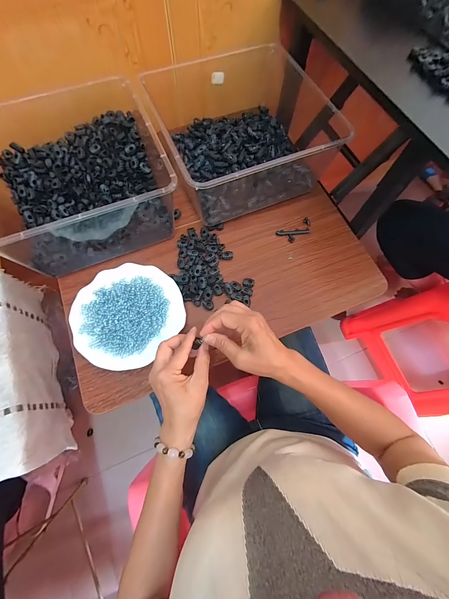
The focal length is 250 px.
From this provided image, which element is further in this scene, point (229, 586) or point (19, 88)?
point (19, 88)

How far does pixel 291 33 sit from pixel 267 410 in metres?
0.758

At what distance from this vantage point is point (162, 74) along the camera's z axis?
504 mm

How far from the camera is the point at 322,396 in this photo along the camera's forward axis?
13.59 inches

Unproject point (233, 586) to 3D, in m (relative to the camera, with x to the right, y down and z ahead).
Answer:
(0.008, 0.233, 0.202)

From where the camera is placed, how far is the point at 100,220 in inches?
19.18

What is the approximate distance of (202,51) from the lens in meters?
0.494

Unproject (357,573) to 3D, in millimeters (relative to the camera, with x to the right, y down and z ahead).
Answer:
(97, 199, 181)

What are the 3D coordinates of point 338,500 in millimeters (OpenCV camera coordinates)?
(102, 180, 224)

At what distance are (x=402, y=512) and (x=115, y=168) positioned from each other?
2.043 ft

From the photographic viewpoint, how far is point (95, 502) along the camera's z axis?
0.739 metres

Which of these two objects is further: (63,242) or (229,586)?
(63,242)

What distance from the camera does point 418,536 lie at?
7.22 inches

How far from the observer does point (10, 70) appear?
420 millimetres

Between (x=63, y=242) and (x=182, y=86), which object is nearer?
(x=63, y=242)

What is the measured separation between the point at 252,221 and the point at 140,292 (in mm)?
272

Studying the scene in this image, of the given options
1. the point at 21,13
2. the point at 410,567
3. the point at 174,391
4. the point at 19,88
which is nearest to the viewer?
the point at 410,567

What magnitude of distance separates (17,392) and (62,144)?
46.3 centimetres

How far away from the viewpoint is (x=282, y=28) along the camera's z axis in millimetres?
496

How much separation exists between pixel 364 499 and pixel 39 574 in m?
0.967

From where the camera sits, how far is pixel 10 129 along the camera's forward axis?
0.484 m

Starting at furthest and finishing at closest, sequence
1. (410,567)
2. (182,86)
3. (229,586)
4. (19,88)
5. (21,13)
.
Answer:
(182,86)
(19,88)
(21,13)
(229,586)
(410,567)

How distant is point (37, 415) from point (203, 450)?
30.6 cm
